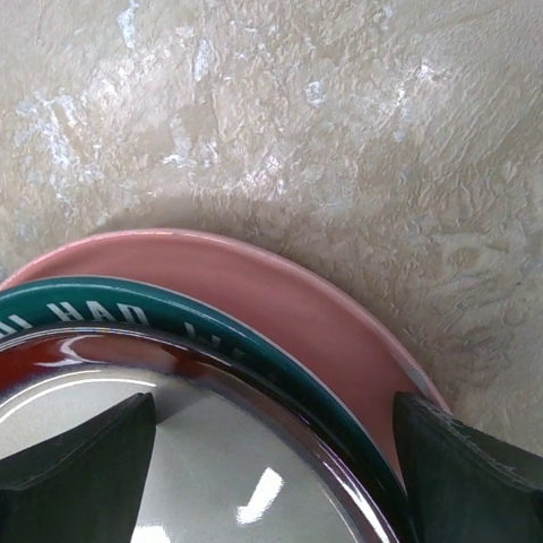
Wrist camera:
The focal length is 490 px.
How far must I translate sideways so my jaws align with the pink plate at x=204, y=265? 2 cm left
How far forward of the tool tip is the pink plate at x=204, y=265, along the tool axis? 3 cm
